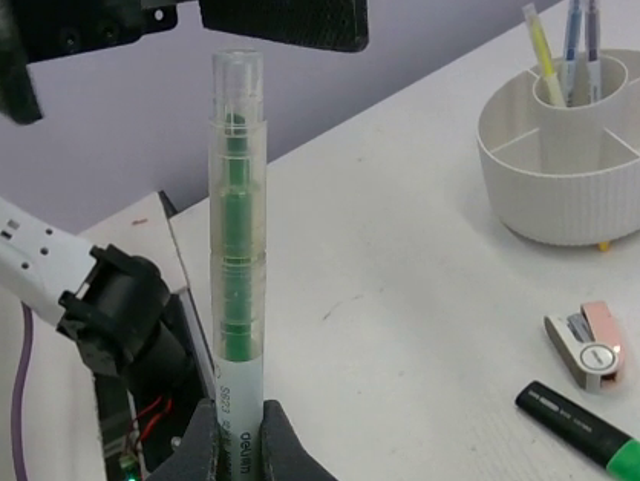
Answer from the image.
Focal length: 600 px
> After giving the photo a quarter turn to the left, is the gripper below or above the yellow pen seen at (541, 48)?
below
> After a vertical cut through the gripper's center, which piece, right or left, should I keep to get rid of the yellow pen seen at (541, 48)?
left
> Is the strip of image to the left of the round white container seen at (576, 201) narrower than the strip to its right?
no
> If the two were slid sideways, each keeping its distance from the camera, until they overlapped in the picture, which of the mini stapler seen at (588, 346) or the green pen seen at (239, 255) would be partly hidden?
the mini stapler
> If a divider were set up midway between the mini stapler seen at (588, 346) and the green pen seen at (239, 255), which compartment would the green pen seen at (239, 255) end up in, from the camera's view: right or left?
left
